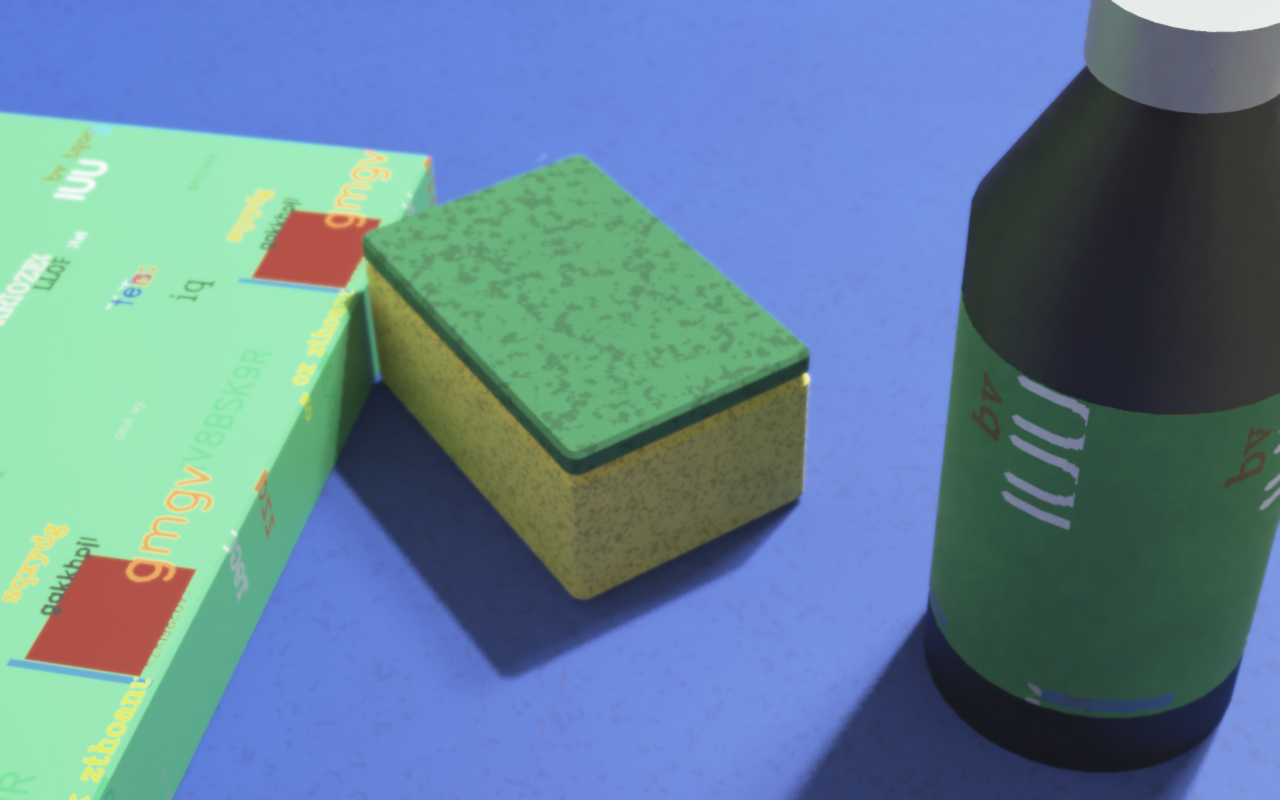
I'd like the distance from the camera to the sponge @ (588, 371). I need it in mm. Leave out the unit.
374

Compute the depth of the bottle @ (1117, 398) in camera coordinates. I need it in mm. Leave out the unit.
294

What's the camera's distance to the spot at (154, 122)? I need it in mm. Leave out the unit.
519

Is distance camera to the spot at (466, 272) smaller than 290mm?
No.

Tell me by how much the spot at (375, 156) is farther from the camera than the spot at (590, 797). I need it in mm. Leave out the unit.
110

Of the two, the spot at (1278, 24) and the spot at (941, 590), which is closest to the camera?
spot at (1278, 24)

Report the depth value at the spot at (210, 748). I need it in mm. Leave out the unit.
357

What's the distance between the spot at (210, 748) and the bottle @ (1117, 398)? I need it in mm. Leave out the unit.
174

